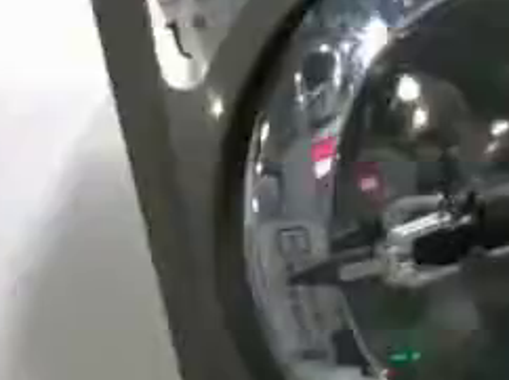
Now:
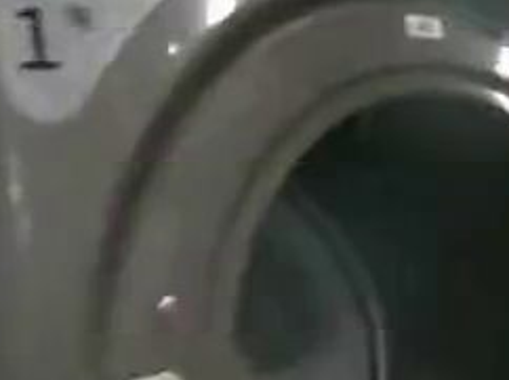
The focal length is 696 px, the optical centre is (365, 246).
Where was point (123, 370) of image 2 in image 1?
[245, 232]
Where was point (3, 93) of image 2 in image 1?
[164, 76]
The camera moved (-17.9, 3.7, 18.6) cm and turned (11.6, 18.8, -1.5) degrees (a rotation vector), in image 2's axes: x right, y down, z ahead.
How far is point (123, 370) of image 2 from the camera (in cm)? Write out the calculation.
In image 1: (245, 232)
Lens distortion: small
With the camera's turn undone = (245, 232) rotated by (-11.6, -18.8, 1.5) degrees = (-21, 376)
Parallax in x = -21 - 123 = -144 px
Pixels from centre = -21 - 365 = -386 px
Depth = (focal length * move right - pixels from centre * move ahead) / parallax = (696 * (-17.9) - (-386) * 18.6) / (-144) = (-12458.4 - (-7179.6)) / (-144) = -5278.8 / (-144) = 36.7 cm
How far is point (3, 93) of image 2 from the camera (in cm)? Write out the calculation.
In image 1: (164, 76)
Lens distortion: small
With the camera's turn undone = (164, 76) rotated by (-11.6, -18.8, 1.5) degrees = (-106, 197)
Parallax in x = -106 - 3 = -109 px
Pixels from centre = -106 - 365 = -471 px
Depth = (focal length * move right - pixels from centre * move ahead) / parallax = (696 * (-17.9) - (-471) * 18.6) / (-109) = (-12458.4 - (-8760.6)) / (-109) = -3697.8 / (-109) = 33.9 cm
